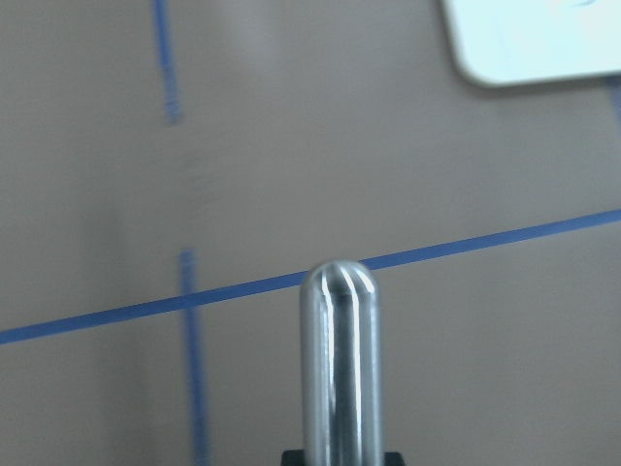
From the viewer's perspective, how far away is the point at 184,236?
0.359 m

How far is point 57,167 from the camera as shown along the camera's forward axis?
36.2 cm

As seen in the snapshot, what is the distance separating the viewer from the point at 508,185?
397 millimetres

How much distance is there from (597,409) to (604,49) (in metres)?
0.336

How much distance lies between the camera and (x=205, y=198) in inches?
14.48

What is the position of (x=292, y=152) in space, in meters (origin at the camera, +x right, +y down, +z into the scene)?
(-0.016, -0.071, 0.385)

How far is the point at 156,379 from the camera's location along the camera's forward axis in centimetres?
33.1

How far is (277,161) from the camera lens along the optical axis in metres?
0.381

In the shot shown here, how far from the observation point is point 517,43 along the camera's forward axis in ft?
1.416

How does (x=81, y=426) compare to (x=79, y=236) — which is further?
(x=79, y=236)

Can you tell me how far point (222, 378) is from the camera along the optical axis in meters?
0.336

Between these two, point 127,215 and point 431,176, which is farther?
point 431,176

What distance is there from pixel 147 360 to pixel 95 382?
0.039m

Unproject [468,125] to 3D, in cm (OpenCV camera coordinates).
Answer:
(14.2, -9.9, 40.8)

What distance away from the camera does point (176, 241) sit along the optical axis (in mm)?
357

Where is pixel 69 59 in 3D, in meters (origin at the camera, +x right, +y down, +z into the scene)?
(-0.206, -0.150, 0.384)

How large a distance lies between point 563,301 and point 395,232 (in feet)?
0.499

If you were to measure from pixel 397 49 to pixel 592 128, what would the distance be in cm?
19.6

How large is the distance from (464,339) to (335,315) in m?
0.253

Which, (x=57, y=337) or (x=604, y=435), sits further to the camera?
(x=604, y=435)

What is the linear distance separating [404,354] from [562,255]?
165 mm
